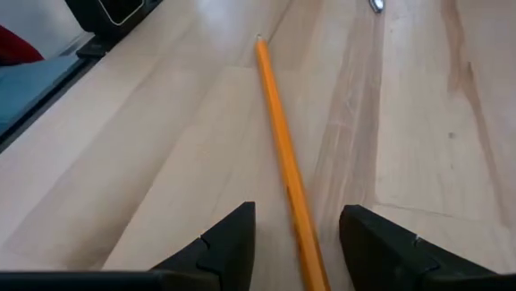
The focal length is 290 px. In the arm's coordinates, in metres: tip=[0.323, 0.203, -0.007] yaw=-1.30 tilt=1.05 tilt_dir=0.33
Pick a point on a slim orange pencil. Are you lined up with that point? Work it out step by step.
Slim orange pencil: pixel (285, 170)
Where the gripper would land if lowered vertically: (297, 214)
Error right in the image ≈ -0.004 m
Error up in the image ≈ 0.021 m
Image right, in the arm's axes = (cos(yaw), sin(yaw)) = (cos(-1.30), sin(-1.30)) = (0.267, -0.964)
Image up, in the arm's axes = (-sin(yaw), cos(yaw)) = (0.964, 0.267)
Move = error right · image right + error up · image up = -0.004 · (0.267, -0.964) + 0.021 · (0.964, 0.267) = (0.019, 0.009) m
Goal = tip + move = (0.323, 0.203) + (0.019, 0.009) = (0.342, 0.212) m
Distance to move = √(0.019² + 0.009²) = 0.021 m
Lined up (within 0.02 m)? 0.021 ≥ 0.02, so no
